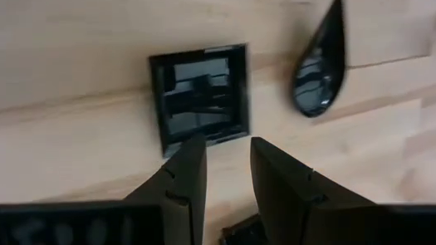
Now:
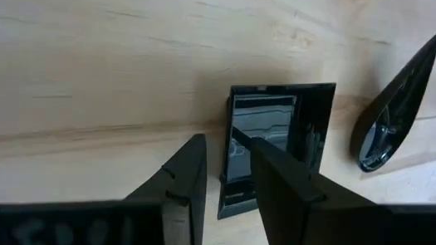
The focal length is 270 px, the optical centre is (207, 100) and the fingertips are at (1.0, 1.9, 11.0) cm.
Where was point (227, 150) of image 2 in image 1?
[160, 110]
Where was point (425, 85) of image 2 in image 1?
[343, 38]
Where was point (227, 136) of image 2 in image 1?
[157, 99]
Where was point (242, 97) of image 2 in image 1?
[165, 64]
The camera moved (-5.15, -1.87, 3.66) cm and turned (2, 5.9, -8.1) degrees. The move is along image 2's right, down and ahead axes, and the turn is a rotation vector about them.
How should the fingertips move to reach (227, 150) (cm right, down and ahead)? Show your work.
Same point in image 1: (160, 110)
Lens distortion: small
Corrected for the turn = (160, 110) rotated by (-2, -5.9, 8.1) degrees = (129, 111)
Shift in x = 129 - 227 = -98 px
Pixels from centre = 129 - 207 = -78 px
Depth = (focal length · move right - pixels from centre · move ahead) / shift = (270 · (-5.15) - (-78) · 3.66) / (-98) = (-1390.5 - (-285.48)) / (-98) = -1105.02 / (-98) = 11.3 cm
Right of the camera = (x - centre x) · depth / focal length = (227 - 207) · 11.3 / 270 = 0.8 cm
Down from the camera = (y - centre y) · depth / focal length = (150 - 100) · 11.3 / 270 = 2.1 cm
Offset = (right, down, depth) - fingertips = (0.8, 2.1, 11.3) - (1.0, 1.9, 11.0) = (-0.2, 0.2, 0.3) cm
Would closing now pinch that exact spot? yes
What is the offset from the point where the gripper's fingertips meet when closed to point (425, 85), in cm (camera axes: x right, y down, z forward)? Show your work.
Same point in image 1: (343, 38)
Lens distortion: small
Corrected for the turn = (343, 38) rotated by (-2, -5.9, 8.1) degrees = (315, 67)
Shift in x = 315 - 425 = -110 px
Pixels from centre = 315 - 207 = 108 px
Depth = (focal length · move right - pixels from centre · move ahead) / shift = (270 · (-5.15) - 108 · 3.66) / (-110) = (-1390.5 - 395.28) / (-110) = -1785.78 / (-110) = 16.2 cm
Right of the camera ≈ 13.3 cm
Down from the camera ≈ -0.9 cm
Offset = (right, down, depth) - fingertips = (13.3, -0.9, 16.2) - (1.0, 1.9, 11.0) = (12.3, -2.8, 5.2) cm
Would closing now pinch that exact spot? no
